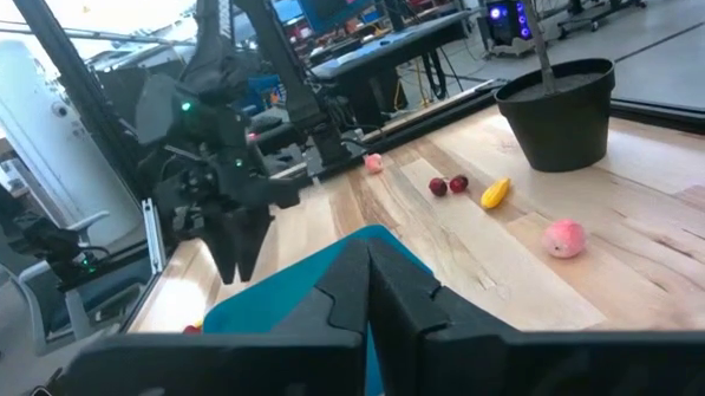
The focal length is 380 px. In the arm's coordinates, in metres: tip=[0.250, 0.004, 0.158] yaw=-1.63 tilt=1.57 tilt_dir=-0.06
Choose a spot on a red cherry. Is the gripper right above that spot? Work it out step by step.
Red cherry: pixel (438, 188)
Where the gripper would land: below the image
Offset right in the image ≈ 0.081 m
Offset up in the image ≈ 0.374 m
Image right, in the arm's axes = (cos(yaw), sin(yaw)) = (cos(-1.63), sin(-1.63)) = (-0.059, -0.998)
Image up, in the arm's axes = (-sin(yaw), cos(yaw)) = (0.998, -0.059)
Move = offset right × image right + offset up × image up = 0.081 × (-0.059, -0.998) + 0.374 × (0.998, -0.059) = (0.368, -0.103) m
Goal = tip + move = (0.250, 0.004) + (0.368, -0.103) = (0.618, -0.099) m
Length of the move = √(0.368² + (-0.103)²) = 0.382 m
Lined up (within 0.02 m)? 0.382 ≥ 0.02, so no
